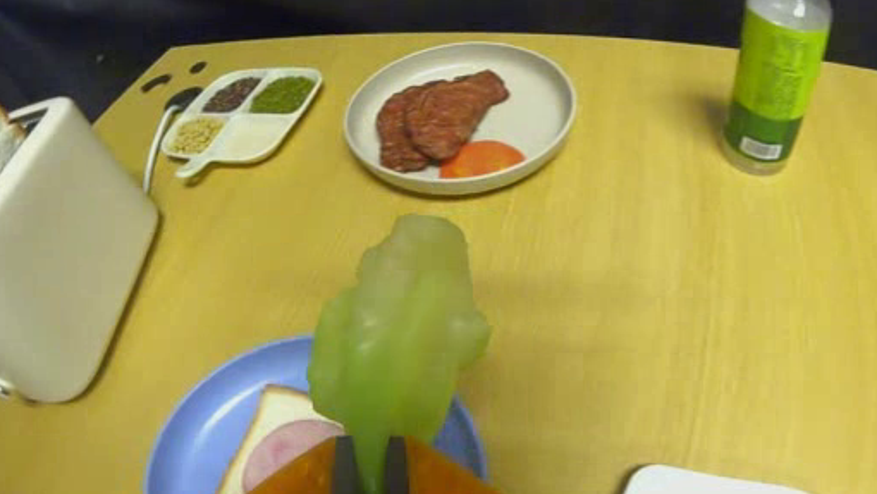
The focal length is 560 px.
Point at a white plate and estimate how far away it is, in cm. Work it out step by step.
Position in the image: (527, 121)
Endpoints: (346, 118), (573, 118)
Span in pixels = 573 - 346 = 227 px
Actual span ≈ 20.7 cm
Distance = focal length * actual span / span in pixels = 560 * 20.7 / 227 = 51.1 cm
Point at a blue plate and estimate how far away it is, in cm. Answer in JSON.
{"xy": [214, 413], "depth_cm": 31.7}
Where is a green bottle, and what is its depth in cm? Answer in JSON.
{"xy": [786, 0], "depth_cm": 26.4}
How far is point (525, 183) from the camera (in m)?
0.437
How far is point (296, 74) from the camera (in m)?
0.623
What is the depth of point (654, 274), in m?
0.344
